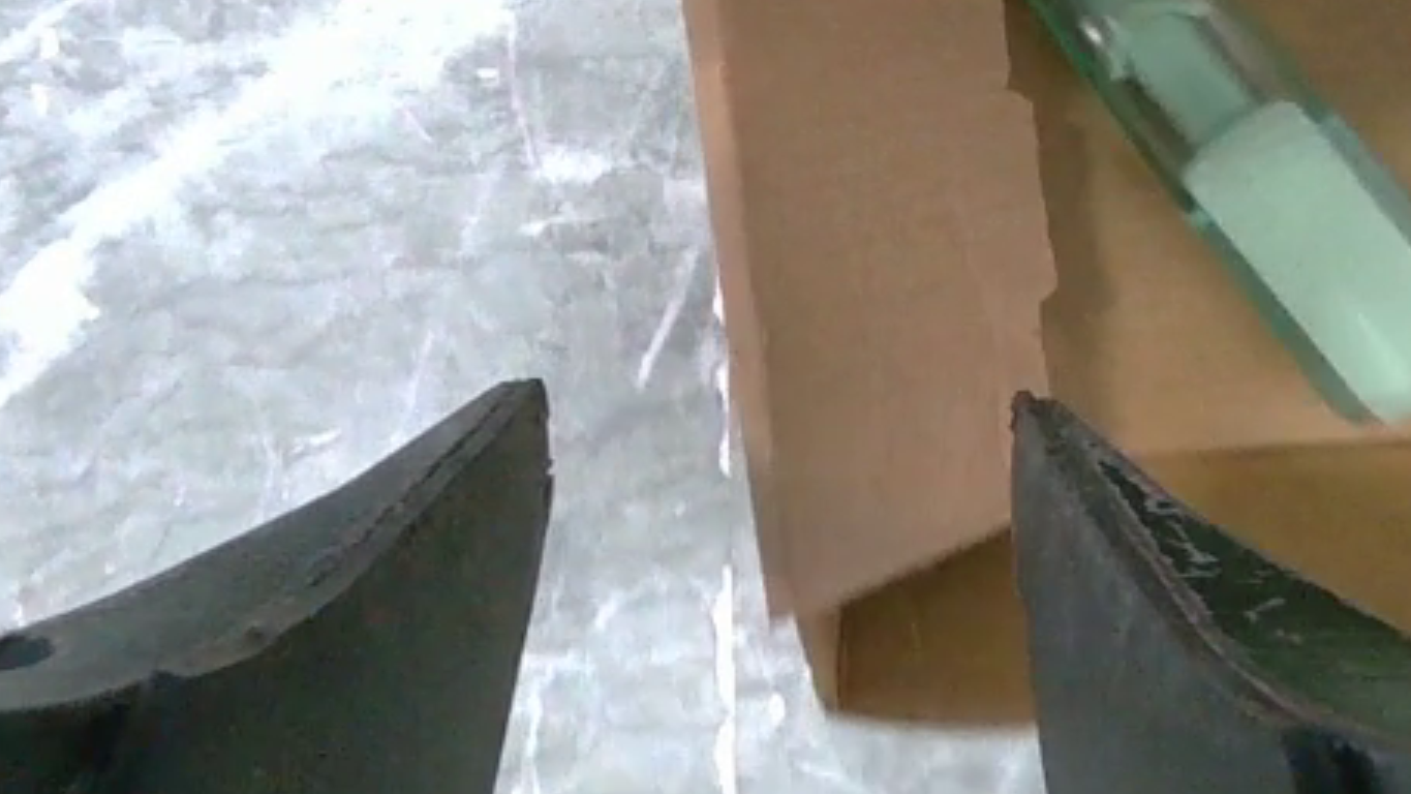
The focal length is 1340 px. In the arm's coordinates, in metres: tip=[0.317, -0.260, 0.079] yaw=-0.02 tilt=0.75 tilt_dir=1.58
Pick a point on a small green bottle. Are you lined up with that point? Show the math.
Small green bottle: pixel (1260, 172)
Where the gripper would land if it went straight down: (783, 401)
Gap right in the picture: about 0.064 m
Gap up in the picture: about 0.025 m
Picture right, in the arm's axes = (cos(yaw), sin(yaw)) = (cos(-0.02), sin(-0.02)) = (1.000, -0.020)
Picture up, in the arm's axes = (-sin(yaw), cos(yaw)) = (0.020, 1.000)
Move = gap right * picture right + gap up * picture up = 0.064 * (1.000, -0.020) + 0.025 * (0.020, 1.000) = (0.065, 0.024) m
Target = tip + move = (0.317, -0.260) + (0.065, 0.024) = (0.382, -0.236) m
Length of the move = sqrt(0.065^2 + 0.024^2) = 0.069 m
Lined up (within 0.02 m)? 0.069 >= 0.02, so no
